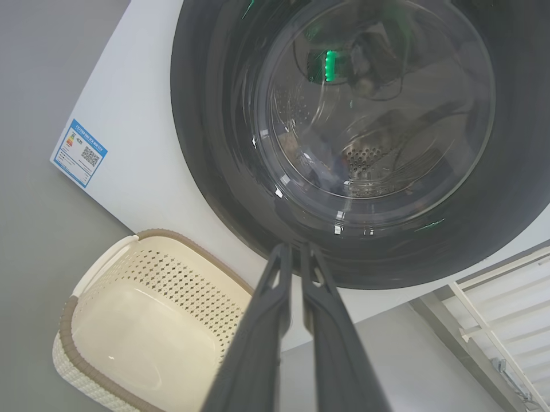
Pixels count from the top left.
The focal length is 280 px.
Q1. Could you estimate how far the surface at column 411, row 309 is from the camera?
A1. Its depth is about 144.6 cm.

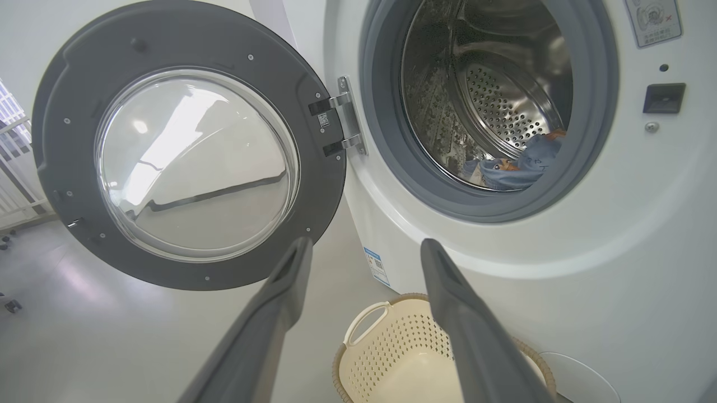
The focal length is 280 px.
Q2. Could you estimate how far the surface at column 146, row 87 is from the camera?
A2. Its depth is about 37.1 cm.

